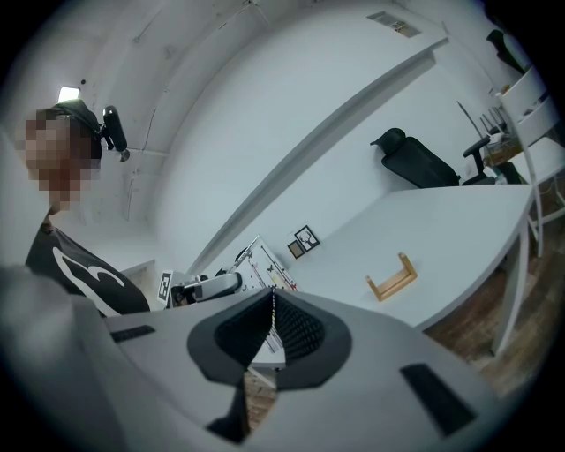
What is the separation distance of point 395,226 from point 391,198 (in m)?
0.379

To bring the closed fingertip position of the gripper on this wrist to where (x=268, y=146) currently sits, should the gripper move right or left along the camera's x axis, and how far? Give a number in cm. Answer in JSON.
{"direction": "left", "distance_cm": 8.8}

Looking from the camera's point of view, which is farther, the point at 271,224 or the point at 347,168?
the point at 271,224

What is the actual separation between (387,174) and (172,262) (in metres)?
3.157

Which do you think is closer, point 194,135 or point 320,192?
point 320,192

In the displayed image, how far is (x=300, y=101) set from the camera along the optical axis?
2.657ft

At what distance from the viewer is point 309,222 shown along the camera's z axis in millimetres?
1133

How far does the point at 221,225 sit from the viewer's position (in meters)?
1.325

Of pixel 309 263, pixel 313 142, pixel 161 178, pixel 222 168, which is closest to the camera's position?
pixel 309 263

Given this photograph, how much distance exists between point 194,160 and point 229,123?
0.603 m

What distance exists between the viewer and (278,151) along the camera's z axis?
962mm

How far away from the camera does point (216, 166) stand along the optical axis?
1.208 meters

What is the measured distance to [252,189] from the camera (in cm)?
111.4

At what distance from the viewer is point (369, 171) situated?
875 mm

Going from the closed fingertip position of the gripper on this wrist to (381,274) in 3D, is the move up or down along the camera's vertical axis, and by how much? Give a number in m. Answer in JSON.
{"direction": "down", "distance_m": 0.095}

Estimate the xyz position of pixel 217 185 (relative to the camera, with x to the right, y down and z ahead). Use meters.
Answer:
(-0.635, -0.396, 1.247)

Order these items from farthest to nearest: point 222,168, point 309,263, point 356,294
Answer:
point 222,168, point 309,263, point 356,294

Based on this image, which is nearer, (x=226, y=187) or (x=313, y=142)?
(x=313, y=142)

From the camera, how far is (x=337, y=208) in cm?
102.5

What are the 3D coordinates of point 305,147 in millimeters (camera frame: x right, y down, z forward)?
(208, -636, 1001)

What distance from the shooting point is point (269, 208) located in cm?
124.1

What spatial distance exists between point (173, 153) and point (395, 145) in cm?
246.1

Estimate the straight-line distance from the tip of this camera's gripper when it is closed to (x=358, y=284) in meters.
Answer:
0.377

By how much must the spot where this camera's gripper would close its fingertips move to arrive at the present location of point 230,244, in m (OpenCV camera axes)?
(-0.581, 0.183, 1.410)

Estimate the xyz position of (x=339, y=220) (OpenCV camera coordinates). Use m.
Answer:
(0.480, -0.039, 1.038)

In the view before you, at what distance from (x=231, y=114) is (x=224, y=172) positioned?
1.946 feet

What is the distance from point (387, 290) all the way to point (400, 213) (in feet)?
1.608
